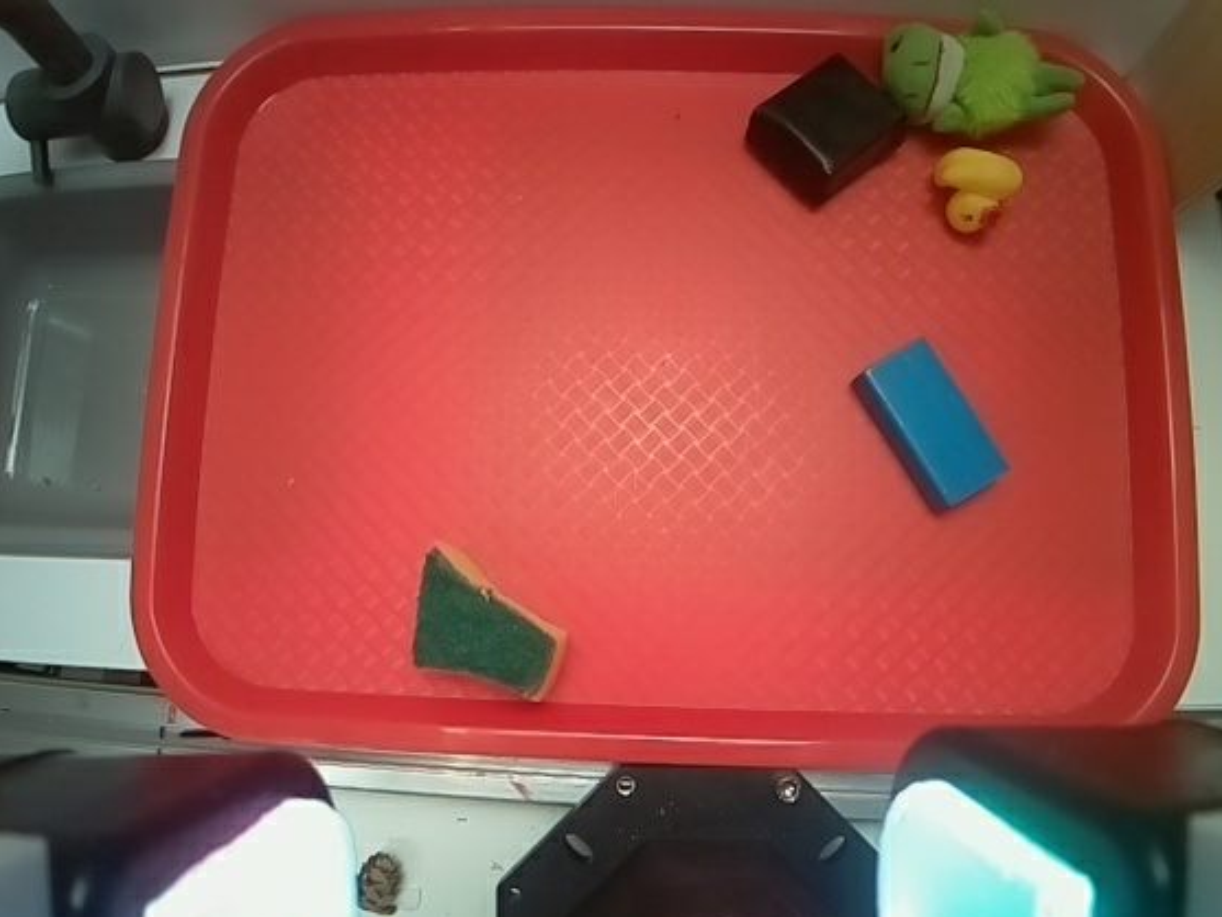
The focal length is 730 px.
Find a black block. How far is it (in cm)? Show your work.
Location: (828, 126)
Opposite edges: (770, 170), (881, 88)
Size in pixels = √((881 − 770)² + (170 − 88)²) = 138 px
True size ≈ 5.4 cm
Distance from the camera = focal length × true size ÷ size in pixels = 730 × 5.4 ÷ 138 = 28.6 cm
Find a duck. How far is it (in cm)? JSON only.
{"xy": [979, 189], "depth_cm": 27.3}
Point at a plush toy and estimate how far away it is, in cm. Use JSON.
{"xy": [975, 73], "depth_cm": 27.0}
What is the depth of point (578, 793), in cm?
29.1
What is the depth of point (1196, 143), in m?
0.259
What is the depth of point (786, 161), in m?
0.290
